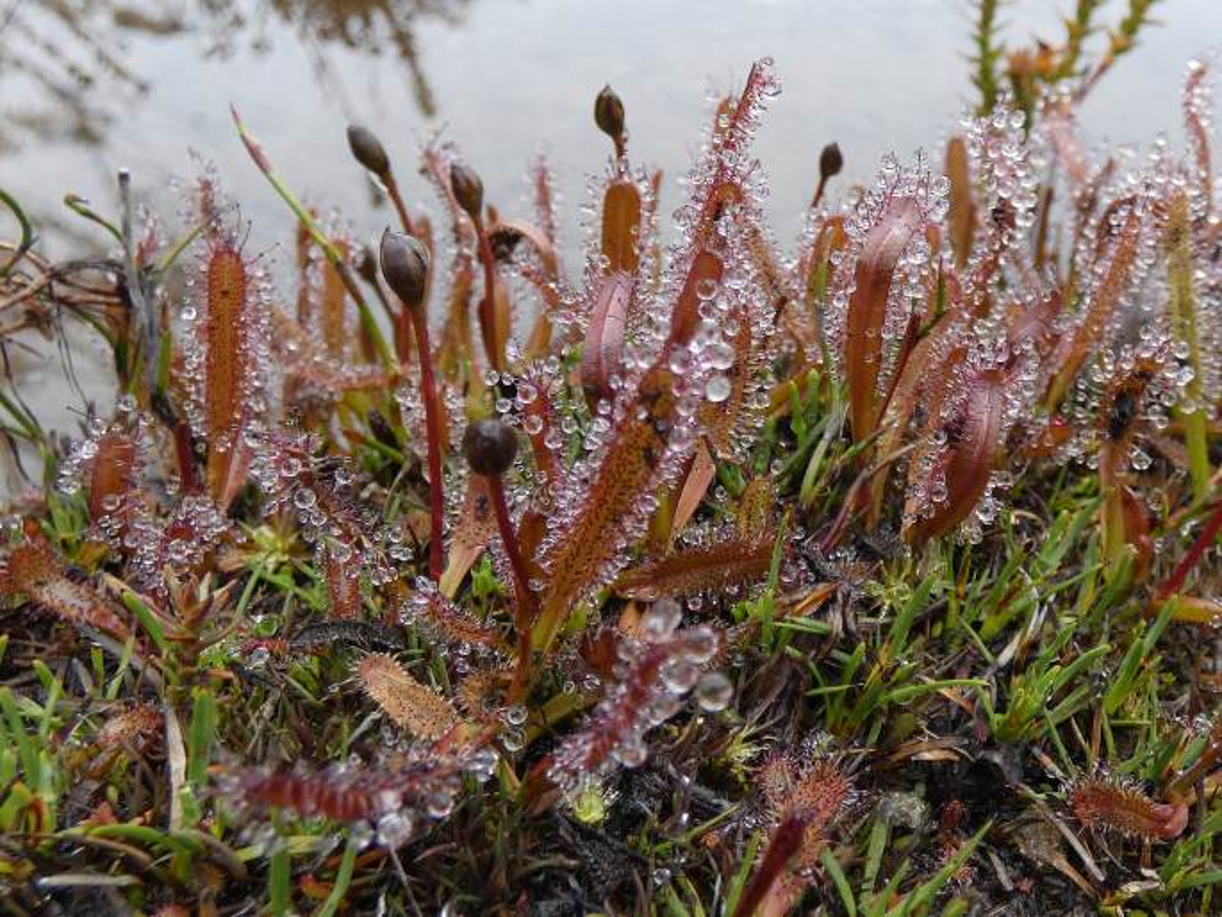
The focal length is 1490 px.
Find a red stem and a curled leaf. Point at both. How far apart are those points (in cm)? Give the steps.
Red stem: pixel (434, 441), depth ~ 16.0 cm
Curled leaf: pixel (405, 698), depth ~ 14.7 cm
Offset in the image plane ~ 2.6 cm
Depth offset = 16.0 - 14.7 = 1.3 cm
Distance = sqrt(offset in the image plane**2 + depth offset**2) = sqrt(2.6**2 + 1.3**2) = 2.9 cm
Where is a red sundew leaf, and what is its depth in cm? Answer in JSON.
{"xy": [609, 502], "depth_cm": 14.4}
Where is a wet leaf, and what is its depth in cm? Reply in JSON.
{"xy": [873, 311], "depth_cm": 17.1}
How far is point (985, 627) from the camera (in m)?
0.170
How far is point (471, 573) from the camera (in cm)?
17.6
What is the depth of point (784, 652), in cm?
16.3
